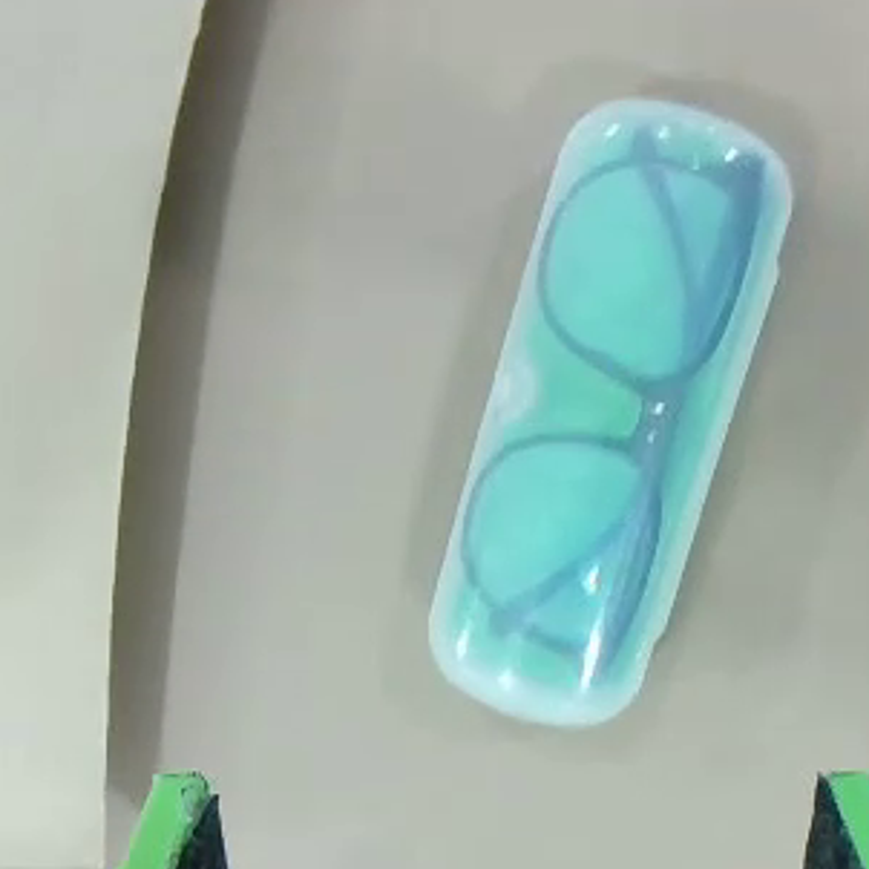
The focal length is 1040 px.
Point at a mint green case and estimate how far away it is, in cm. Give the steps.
Pixel: (608, 415)
Edges: (523, 716), (697, 114)
Span in pixels = √((697 − 523)² + (716 − 114)²) = 627 px
Actual span ≈ 16.4 cm
Distance = focal length × actual span ÷ span in pixels = 1040 × 16.4 ÷ 627 = 27.2 cm
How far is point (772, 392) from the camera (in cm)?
28.4
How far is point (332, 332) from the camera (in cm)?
28.9
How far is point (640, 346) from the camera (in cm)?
25.5
